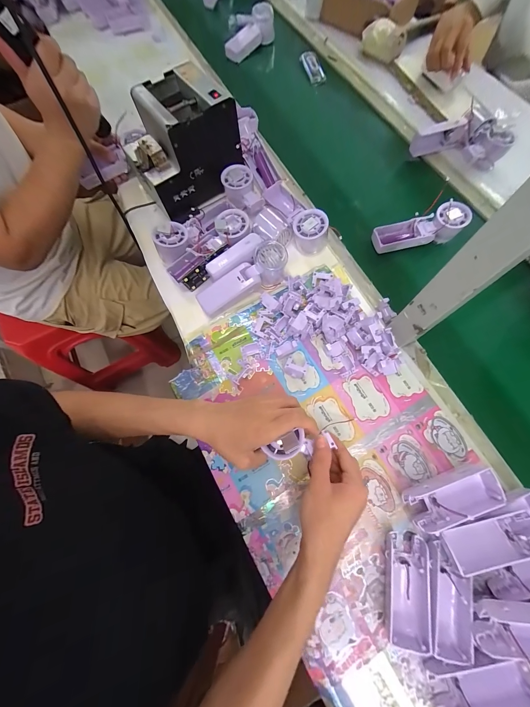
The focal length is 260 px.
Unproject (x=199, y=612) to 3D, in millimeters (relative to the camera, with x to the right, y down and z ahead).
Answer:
(-99, 401, 414)

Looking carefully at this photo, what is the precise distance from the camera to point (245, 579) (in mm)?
443

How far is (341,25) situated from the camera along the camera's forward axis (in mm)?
773

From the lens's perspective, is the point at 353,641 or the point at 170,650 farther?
the point at 170,650

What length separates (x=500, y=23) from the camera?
2.173 feet

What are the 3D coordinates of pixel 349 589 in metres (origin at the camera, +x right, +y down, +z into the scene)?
(0.108, 0.296, 0.327)

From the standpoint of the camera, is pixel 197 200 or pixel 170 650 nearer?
pixel 170 650

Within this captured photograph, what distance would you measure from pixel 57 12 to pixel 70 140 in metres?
0.96

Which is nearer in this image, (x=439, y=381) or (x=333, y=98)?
(x=439, y=381)

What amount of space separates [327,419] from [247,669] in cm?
26.3

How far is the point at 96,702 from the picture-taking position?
0.33 metres

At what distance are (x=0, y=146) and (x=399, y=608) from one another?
3.264 feet

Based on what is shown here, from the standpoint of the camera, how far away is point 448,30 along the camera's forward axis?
0.51 m

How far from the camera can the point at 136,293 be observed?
0.72 metres

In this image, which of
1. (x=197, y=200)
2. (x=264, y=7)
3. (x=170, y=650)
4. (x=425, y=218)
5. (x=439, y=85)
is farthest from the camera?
(x=264, y=7)

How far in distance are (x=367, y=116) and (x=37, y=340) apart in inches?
44.52

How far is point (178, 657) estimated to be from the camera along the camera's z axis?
1.230ft

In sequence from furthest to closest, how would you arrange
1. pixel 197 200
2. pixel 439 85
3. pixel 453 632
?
pixel 439 85 → pixel 197 200 → pixel 453 632

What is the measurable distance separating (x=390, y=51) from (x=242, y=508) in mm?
1053

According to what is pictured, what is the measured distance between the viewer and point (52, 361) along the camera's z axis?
0.85 metres

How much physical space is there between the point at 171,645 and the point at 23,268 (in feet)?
2.21

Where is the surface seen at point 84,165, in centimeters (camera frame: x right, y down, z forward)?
(-35.1, -37.1, 52.0)

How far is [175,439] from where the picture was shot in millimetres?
524
